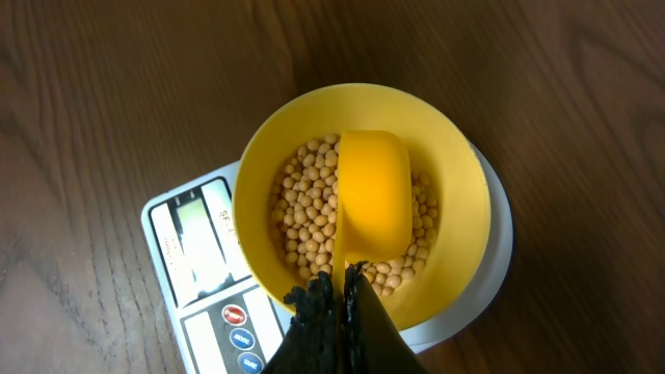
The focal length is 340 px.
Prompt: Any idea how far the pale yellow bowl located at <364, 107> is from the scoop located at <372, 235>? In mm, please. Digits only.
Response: 75

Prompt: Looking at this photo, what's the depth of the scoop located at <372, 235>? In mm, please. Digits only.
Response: 139

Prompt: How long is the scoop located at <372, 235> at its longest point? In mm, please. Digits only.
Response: 59

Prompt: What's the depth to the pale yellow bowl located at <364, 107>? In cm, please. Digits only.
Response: 18.0

